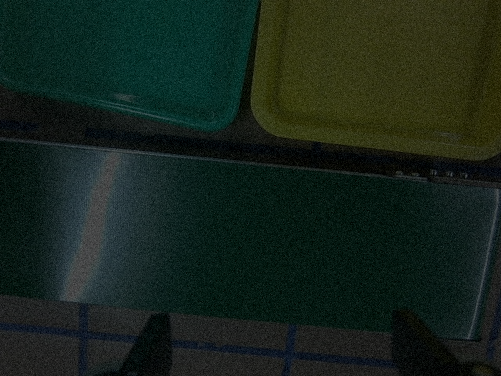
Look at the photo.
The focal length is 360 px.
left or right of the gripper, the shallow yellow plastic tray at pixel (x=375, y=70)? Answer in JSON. {"value": "right"}
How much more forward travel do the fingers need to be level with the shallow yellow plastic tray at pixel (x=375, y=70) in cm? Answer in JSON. {"value_cm": 23.2}
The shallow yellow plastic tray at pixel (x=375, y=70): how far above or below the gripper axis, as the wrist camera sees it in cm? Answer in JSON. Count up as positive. {"up_cm": 15.3}
